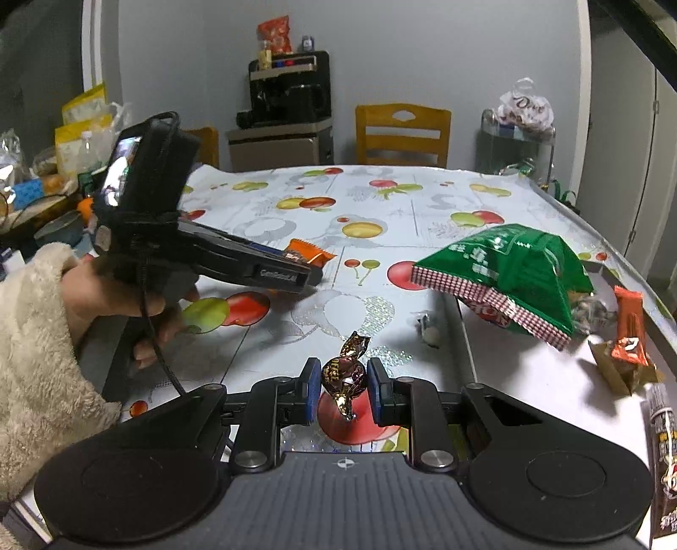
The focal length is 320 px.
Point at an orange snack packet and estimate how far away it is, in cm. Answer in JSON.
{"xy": [309, 251], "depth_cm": 29.2}
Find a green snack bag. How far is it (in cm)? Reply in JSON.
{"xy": [513, 273], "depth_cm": 17.3}
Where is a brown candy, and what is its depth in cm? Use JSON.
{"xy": [344, 375], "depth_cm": 13.8}
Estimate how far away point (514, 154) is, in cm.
125.5
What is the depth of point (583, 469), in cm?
4.0
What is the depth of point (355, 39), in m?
1.153
